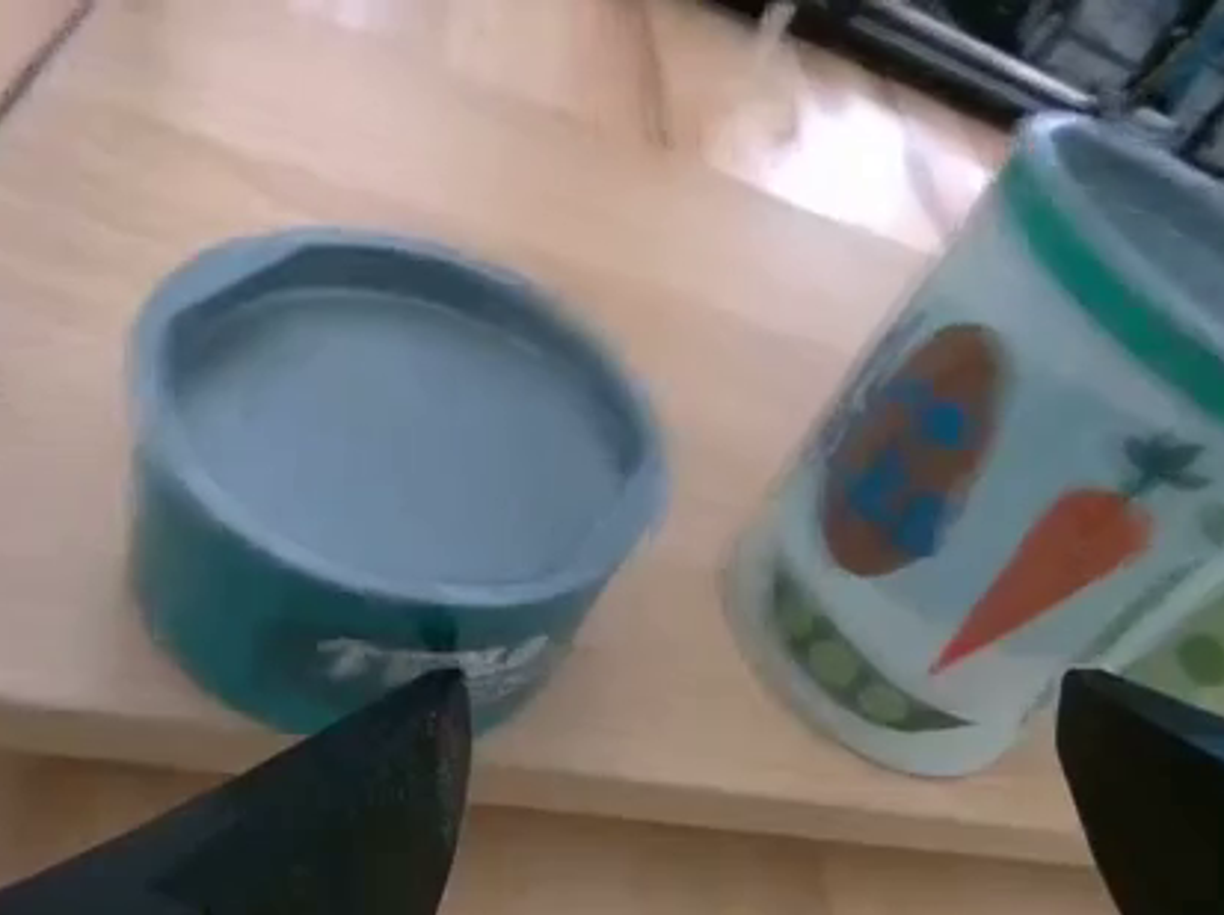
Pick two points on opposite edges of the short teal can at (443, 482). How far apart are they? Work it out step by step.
Physical span: about 6.0 cm
Opposite edges: (134, 482), (665, 482)
Span in pixels = 665 - 134 = 531 px
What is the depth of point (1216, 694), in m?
0.160
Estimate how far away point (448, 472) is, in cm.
11.6
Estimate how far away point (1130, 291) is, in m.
0.103
